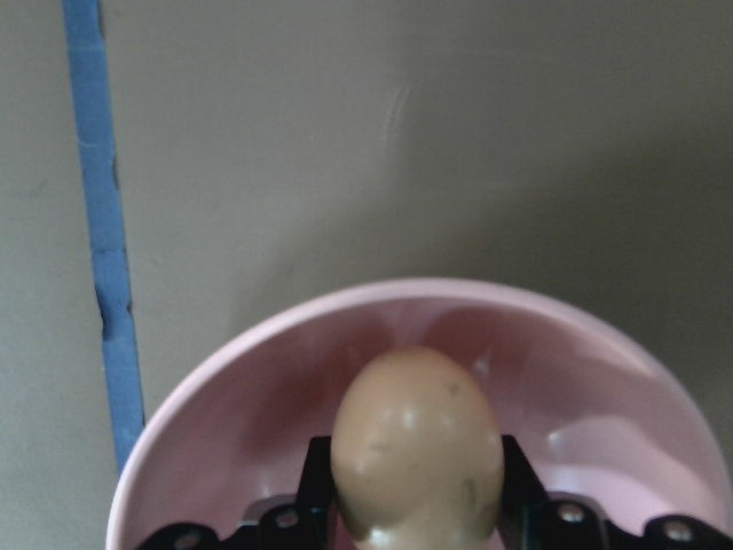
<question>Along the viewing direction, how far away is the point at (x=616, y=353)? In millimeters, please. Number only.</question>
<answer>129</answer>
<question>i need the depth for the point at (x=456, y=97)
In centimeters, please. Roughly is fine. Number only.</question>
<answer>15</answer>
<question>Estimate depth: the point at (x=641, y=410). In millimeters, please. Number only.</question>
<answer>134</answer>
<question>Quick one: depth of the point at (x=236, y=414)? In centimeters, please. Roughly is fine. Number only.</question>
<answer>13</answer>
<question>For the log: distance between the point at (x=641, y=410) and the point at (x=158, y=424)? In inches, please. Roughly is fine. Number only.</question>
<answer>5</answer>
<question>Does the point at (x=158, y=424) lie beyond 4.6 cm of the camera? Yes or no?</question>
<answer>yes</answer>
